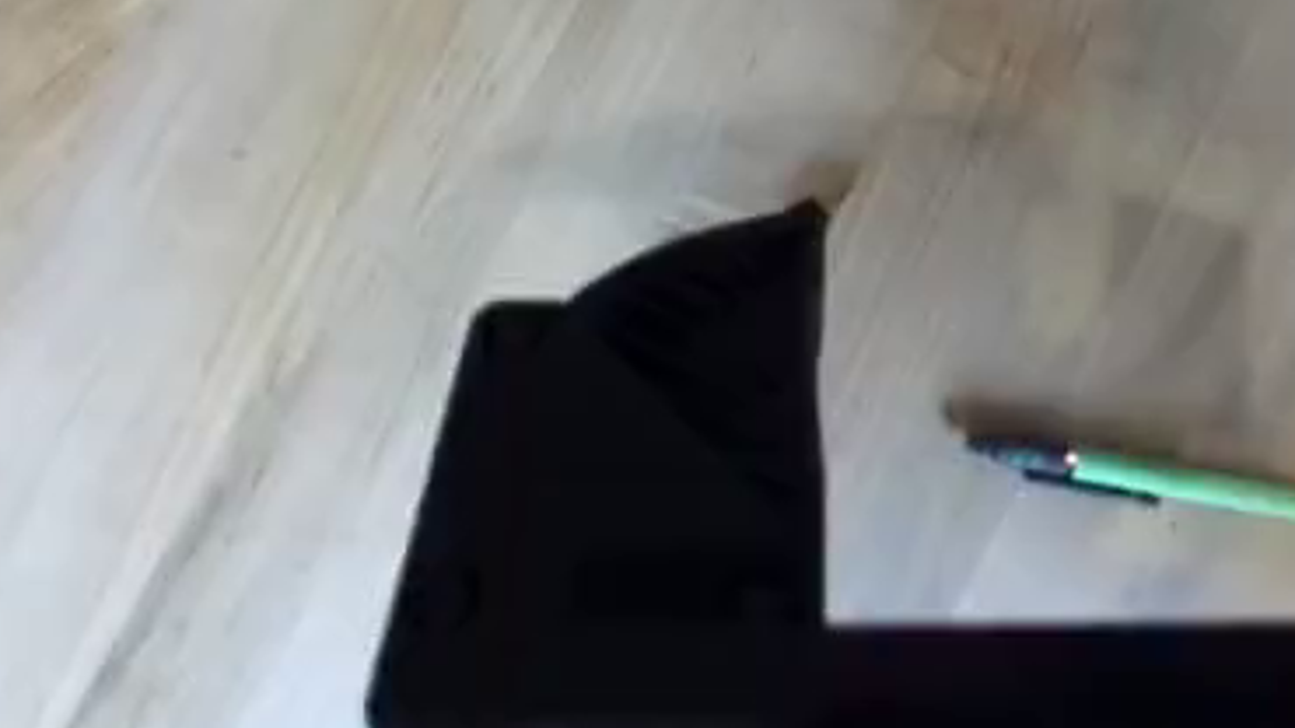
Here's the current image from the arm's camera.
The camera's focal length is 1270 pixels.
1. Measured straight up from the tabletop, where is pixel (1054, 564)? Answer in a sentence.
Its height is 0.0in.
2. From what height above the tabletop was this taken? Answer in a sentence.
The camera is at 16.2in.
